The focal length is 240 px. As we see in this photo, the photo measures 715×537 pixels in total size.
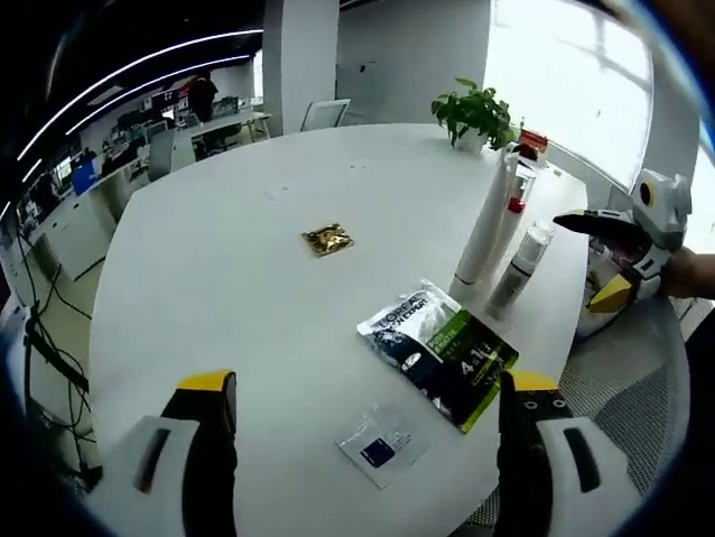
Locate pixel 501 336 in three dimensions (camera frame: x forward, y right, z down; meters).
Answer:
(0.241, 0.174, 0.083)

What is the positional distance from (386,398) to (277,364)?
0.112 metres

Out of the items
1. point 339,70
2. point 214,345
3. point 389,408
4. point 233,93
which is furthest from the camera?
point 233,93

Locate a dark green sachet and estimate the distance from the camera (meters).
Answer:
(440, 350), 0.229 meters

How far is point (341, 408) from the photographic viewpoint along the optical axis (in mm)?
189

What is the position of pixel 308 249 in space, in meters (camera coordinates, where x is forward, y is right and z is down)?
(0.346, -0.072, -0.028)

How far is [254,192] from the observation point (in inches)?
19.27

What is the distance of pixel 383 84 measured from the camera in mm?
2416

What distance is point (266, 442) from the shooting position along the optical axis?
0.158m

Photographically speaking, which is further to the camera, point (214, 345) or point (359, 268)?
point (359, 268)

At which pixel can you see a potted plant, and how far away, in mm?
[475,112], 706 mm

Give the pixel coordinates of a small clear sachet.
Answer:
(381, 444)

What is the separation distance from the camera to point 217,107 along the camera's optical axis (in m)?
2.526

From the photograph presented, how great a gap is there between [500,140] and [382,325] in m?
0.996

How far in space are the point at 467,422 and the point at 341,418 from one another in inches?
4.73

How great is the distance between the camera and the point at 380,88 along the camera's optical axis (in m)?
2.475

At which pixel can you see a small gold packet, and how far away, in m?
(327, 239), 0.362 m

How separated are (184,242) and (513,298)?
0.527 m

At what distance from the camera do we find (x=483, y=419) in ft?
0.566

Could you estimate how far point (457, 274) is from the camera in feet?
0.869

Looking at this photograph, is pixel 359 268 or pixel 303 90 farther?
pixel 303 90
